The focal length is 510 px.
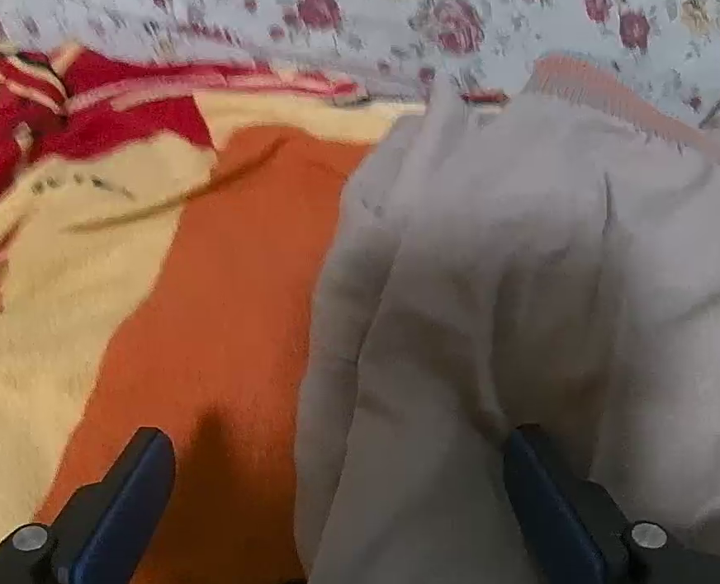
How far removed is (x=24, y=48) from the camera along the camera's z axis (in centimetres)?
28.2

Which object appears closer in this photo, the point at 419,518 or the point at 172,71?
the point at 419,518

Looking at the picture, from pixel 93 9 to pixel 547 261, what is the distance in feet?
1.036

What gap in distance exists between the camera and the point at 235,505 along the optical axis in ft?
0.408

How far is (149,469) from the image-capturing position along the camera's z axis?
9.4 centimetres

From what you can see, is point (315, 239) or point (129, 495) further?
point (315, 239)

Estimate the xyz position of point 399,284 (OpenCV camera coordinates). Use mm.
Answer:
(10, -2, 128)

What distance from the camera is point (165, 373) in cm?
15.0

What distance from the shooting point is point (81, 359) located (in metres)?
0.149

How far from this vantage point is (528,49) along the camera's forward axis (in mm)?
239

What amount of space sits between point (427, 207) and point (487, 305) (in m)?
0.034

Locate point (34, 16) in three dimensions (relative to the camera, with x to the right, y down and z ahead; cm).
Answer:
(-22.9, -19.9, 26.8)

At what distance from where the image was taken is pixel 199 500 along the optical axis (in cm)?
12.5

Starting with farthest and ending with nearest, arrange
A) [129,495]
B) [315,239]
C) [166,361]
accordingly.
1. [315,239]
2. [166,361]
3. [129,495]

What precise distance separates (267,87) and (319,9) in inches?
2.11

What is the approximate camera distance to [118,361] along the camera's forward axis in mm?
151

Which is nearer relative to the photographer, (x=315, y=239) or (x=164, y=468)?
(x=164, y=468)

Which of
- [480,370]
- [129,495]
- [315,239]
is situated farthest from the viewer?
[315,239]

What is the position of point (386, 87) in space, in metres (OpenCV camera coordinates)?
(0.015, -0.112, 0.263)

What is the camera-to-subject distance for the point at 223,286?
17.5cm

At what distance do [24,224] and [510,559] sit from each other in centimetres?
21.7

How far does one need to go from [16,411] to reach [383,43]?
24.4cm

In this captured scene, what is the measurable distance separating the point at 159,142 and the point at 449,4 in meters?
0.165
